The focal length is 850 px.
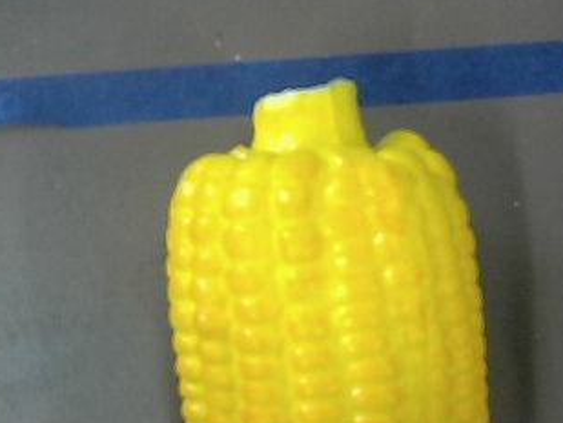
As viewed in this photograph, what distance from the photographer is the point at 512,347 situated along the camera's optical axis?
0.168 m

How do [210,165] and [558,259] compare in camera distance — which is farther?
[558,259]

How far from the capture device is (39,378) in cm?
16.4

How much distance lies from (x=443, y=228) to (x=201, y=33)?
0.063m

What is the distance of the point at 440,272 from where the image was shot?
12.9cm

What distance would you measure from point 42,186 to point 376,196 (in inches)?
2.77

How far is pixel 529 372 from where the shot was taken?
16.8 centimetres

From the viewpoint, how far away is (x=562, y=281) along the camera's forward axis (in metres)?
0.168

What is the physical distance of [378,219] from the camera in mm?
125

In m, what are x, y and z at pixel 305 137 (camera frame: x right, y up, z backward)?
(0.004, 0.011, -0.132)

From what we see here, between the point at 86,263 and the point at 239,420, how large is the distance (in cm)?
5.2

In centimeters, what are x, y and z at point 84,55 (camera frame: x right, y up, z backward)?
(-3.7, 2.9, -16.2)

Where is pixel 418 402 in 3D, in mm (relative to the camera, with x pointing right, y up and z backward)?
(21, -29, -127)

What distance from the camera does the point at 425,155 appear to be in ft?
0.446

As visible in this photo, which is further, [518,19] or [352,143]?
[518,19]

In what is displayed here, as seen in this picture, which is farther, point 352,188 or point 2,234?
point 2,234

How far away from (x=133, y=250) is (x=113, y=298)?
0.010 metres

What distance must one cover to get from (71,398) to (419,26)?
99mm

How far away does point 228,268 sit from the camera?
128mm

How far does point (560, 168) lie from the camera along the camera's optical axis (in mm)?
167

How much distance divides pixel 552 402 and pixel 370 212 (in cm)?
7.1
